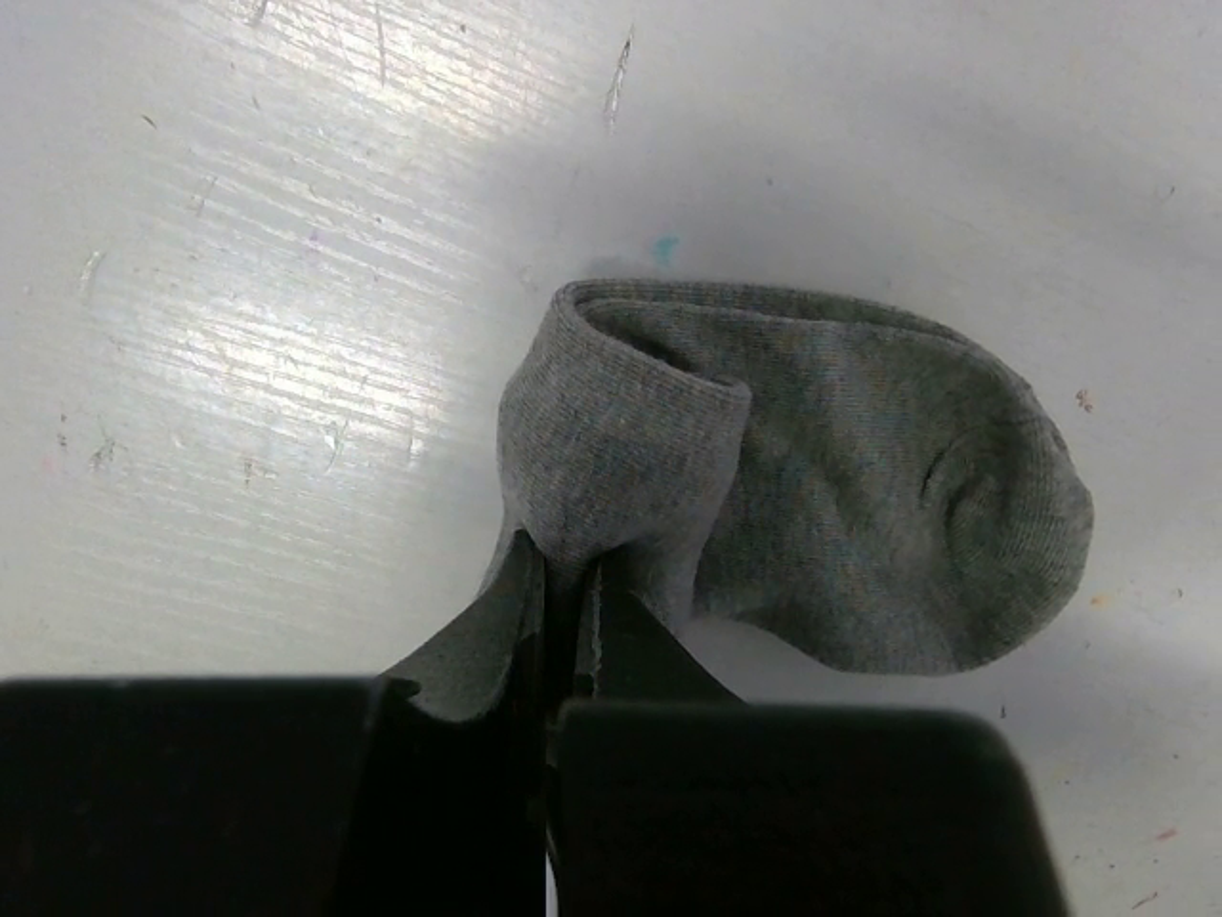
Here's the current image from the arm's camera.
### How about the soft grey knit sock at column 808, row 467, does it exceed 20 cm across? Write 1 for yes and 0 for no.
0

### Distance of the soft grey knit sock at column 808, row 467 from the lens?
About 0.157 m

